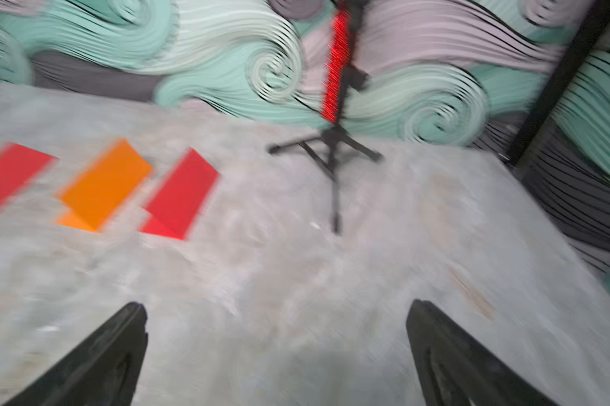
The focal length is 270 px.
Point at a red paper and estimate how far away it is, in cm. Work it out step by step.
Position in the image: (174, 204)
Endpoints: (160, 187), (199, 207)
Size in the image = sqrt((199 - 160)^2 + (207 - 187)^2) = 44 px
Actual size: about 5.9 cm
Depth = focal length * actual size / size in the image = 270 * 5.9 / 44 = 36.2 cm
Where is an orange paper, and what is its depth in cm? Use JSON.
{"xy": [102, 187], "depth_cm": 35.2}
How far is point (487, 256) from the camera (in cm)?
32.0
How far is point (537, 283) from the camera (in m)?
0.296
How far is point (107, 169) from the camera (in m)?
0.368
